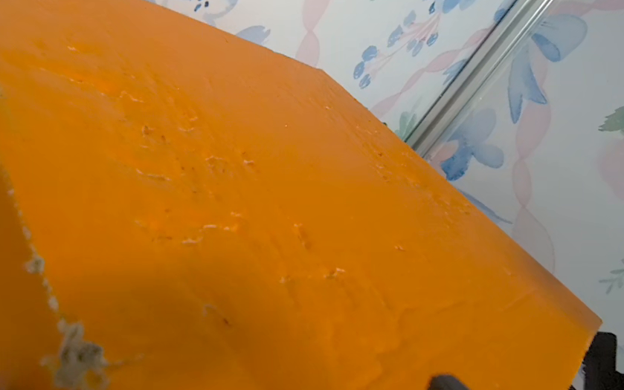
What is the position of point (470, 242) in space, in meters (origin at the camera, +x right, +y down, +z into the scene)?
(0.083, 0.022, 0.305)

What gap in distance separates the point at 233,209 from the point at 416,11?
0.483m

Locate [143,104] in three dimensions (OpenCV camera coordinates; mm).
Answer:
(-61, -30, 169)

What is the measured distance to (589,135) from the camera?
0.720 m

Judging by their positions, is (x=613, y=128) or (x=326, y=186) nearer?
(x=326, y=186)

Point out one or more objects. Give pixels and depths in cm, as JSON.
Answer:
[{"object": "top orange shoebox", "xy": [207, 197], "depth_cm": 15.2}]

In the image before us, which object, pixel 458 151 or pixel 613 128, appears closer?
pixel 613 128

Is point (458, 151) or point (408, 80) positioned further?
point (458, 151)

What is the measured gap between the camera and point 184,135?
17.2 cm

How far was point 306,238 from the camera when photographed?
0.177 meters

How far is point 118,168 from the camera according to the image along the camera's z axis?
0.132m

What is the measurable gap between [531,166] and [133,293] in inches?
28.90

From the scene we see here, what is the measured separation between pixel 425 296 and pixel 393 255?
1.8 cm

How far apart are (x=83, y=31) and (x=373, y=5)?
0.388m

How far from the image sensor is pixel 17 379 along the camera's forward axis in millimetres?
90

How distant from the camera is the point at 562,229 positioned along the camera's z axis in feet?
2.464

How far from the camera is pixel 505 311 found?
256 mm

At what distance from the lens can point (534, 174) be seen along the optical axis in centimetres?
75.8
